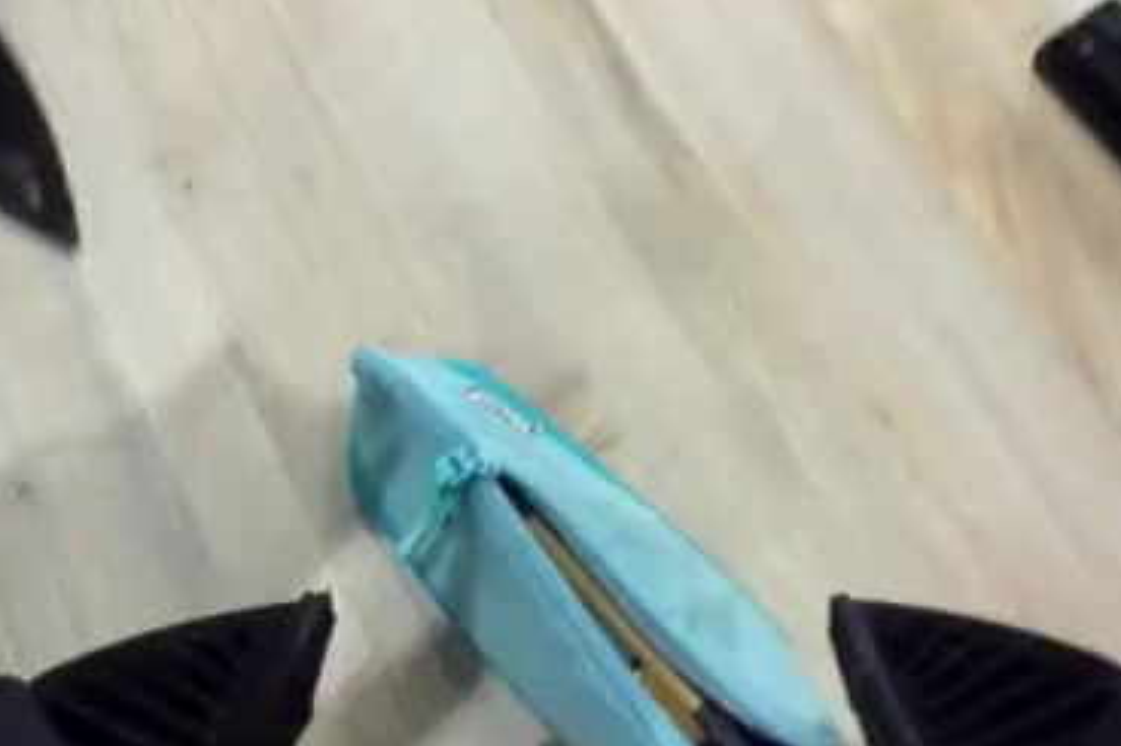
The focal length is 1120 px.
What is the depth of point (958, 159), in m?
0.498
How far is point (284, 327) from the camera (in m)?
0.508
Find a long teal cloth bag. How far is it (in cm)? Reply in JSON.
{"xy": [467, 467], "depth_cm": 38.0}
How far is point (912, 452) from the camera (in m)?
0.467
